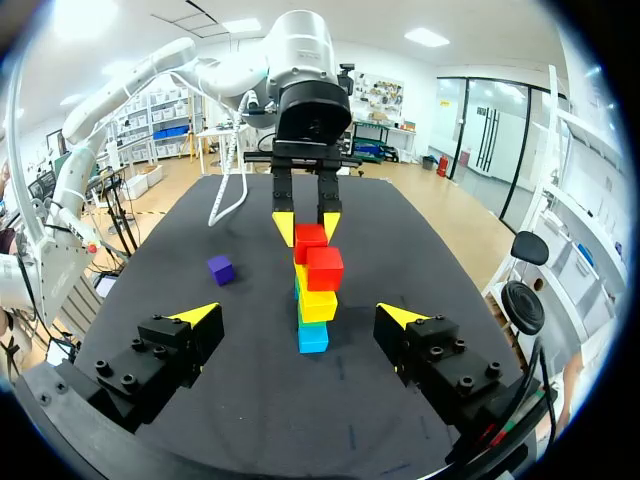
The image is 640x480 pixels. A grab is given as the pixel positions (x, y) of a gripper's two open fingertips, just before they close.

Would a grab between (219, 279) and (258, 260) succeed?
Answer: No

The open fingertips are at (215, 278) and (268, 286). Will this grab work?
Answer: No

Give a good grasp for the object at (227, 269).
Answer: [[206, 280], [236, 266]]

